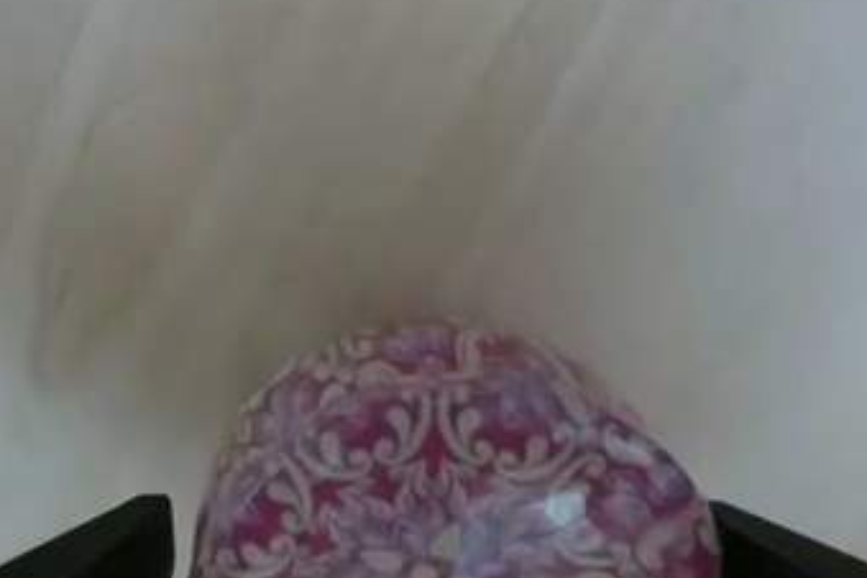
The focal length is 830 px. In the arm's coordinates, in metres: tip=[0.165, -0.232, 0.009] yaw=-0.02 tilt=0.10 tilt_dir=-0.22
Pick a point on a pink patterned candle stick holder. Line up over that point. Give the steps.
Pink patterned candle stick holder: pixel (448, 571)
Where the gripper would land: (424, 533)
Error right in the image ≈ -0.002 m
Error up in the image ≈ 0.009 m, ignoring height (the point only appears below the landing spot because of the viewpoint)
Image right, in the arm's axes = (cos(yaw), sin(yaw)) = (cos(-0.02), sin(-0.02)) = (1.000, -0.020)
Image up, in the arm's axes = (-sin(yaw), cos(yaw)) = (0.020, 1.000)
Move = error right × image right + error up × image up = -0.002 × (1.000, -0.020) + 0.009 × (0.020, 1.000) = (-0.002, 0.009) m
New position = tip + move = (0.165, -0.232) + (-0.002, 0.009) = (0.163, -0.223) m
Length of the move = √((-0.002)² + 0.009²) = 0.009 m
Lined up before the move (within 0.02 m)? 0.009 < 0.02, so yes
